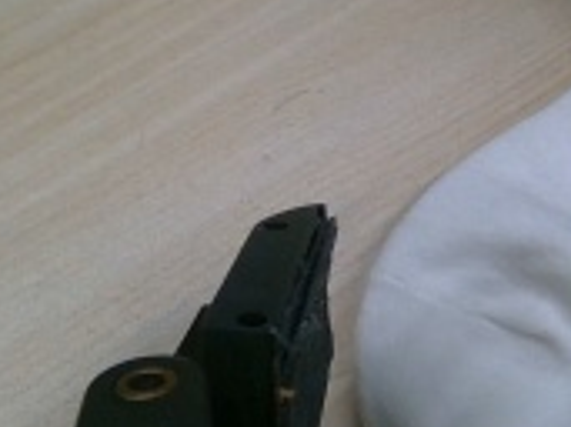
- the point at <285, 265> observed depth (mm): 82
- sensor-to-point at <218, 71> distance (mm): 161
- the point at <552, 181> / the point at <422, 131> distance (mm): 30
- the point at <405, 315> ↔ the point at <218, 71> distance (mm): 67
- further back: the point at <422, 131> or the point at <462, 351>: point at <422, 131>
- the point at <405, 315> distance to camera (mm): 134
